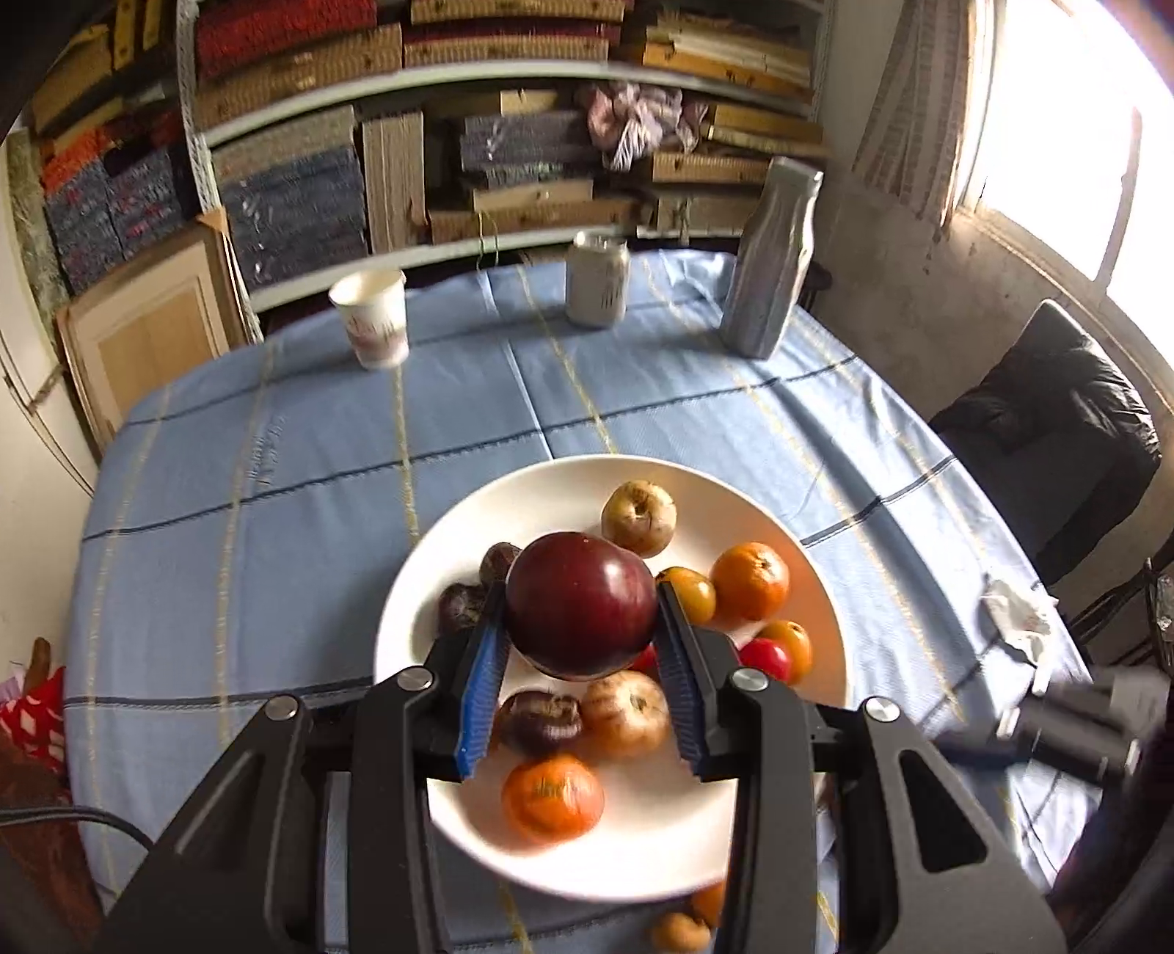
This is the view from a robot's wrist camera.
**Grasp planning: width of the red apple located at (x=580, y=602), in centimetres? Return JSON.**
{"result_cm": 3.6}

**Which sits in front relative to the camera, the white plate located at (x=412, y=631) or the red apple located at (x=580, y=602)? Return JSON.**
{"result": "red apple"}

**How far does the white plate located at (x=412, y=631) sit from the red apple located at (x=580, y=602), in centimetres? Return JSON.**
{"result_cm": 15.8}

